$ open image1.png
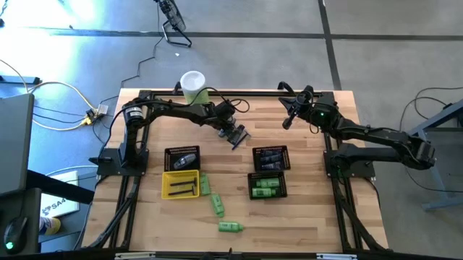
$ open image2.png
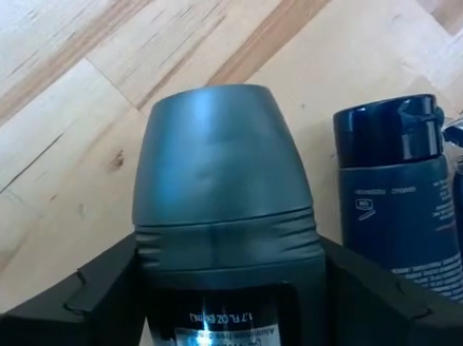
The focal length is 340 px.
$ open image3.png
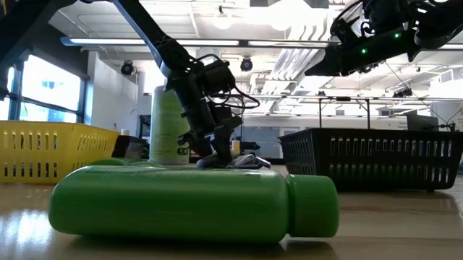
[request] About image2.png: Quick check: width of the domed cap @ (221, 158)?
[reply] 3.9 cm.
